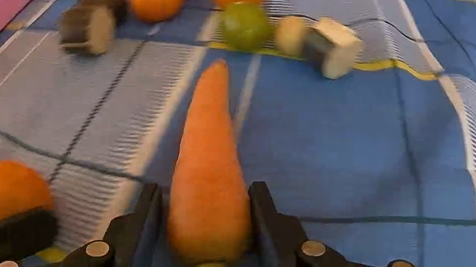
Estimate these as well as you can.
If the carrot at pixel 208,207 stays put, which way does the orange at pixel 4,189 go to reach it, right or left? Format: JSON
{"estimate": "right"}

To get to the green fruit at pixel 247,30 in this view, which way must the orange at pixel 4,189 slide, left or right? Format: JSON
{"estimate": "right"}

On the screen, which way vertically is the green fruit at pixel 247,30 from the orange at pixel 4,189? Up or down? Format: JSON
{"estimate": "up"}

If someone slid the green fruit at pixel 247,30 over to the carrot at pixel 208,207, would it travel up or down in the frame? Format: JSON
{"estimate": "down"}

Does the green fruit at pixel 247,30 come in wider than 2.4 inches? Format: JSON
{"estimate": false}

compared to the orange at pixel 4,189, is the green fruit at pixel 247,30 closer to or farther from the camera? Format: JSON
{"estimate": "farther"}

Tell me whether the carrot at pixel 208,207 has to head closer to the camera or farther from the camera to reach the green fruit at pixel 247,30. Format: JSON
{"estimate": "farther"}

